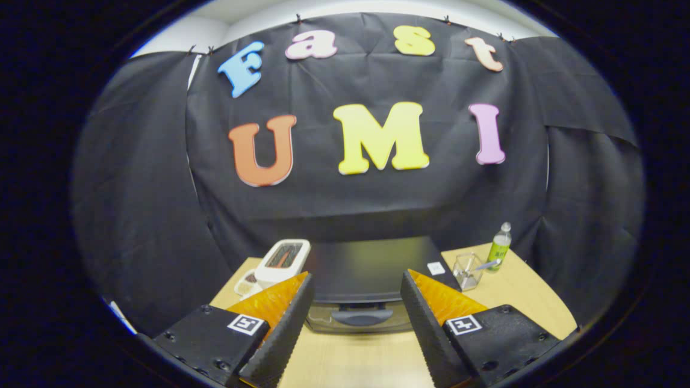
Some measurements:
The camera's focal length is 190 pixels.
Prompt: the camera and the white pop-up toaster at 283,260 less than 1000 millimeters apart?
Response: Yes.

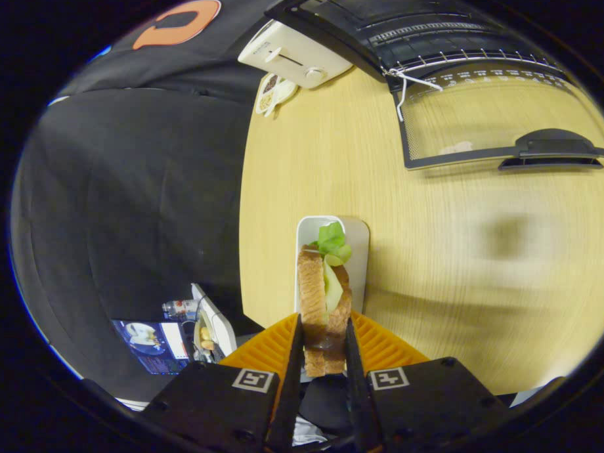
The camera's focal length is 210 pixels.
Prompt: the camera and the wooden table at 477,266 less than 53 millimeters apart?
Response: No.

